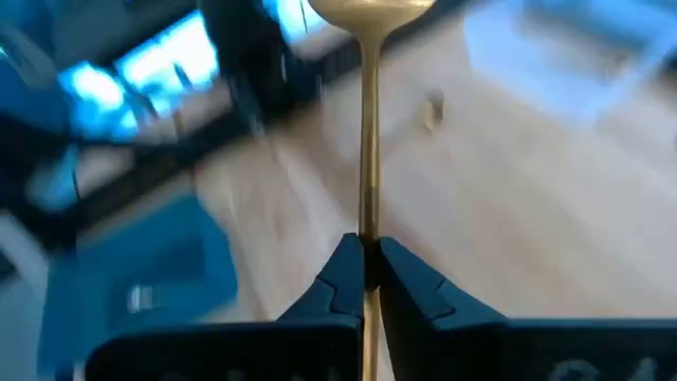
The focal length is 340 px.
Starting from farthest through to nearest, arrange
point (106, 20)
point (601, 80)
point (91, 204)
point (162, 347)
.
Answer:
point (106, 20), point (91, 204), point (601, 80), point (162, 347)

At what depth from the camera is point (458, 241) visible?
13.23 inches

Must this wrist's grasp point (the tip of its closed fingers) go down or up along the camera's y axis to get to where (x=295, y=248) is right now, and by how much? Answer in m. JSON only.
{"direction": "down", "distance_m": 0.045}

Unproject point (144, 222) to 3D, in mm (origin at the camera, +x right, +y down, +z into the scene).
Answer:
(-226, 35, 383)

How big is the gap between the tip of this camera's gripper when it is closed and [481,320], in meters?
0.052

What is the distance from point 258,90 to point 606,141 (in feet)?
1.366

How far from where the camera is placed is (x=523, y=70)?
1.393 ft

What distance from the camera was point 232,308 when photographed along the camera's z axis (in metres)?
0.366

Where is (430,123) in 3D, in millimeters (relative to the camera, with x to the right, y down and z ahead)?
(104, -84, 423)

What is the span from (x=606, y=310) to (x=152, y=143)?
60.2cm

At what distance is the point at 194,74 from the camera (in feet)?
2.031

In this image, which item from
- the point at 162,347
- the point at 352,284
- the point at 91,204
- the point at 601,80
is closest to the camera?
the point at 162,347

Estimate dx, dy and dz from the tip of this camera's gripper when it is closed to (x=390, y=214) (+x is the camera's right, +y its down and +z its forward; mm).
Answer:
(39, 6, 264)

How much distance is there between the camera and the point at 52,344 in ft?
1.087

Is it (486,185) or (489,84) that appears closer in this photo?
(486,185)

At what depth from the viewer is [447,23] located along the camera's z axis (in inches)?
20.14

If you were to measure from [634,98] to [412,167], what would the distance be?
0.244 meters

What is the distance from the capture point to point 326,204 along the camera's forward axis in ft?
1.324

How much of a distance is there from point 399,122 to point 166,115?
40.3 centimetres

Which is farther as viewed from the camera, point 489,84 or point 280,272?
point 489,84

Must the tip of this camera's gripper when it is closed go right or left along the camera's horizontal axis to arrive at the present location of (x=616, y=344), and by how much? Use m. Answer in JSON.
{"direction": "right", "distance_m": 0.018}

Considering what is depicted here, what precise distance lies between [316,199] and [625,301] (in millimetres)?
303

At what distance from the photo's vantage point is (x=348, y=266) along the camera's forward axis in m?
0.081

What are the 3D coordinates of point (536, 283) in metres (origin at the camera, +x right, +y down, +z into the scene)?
(0.167, 0.080, 0.297)

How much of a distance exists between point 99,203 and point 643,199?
0.656 m

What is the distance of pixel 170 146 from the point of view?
20.37 inches
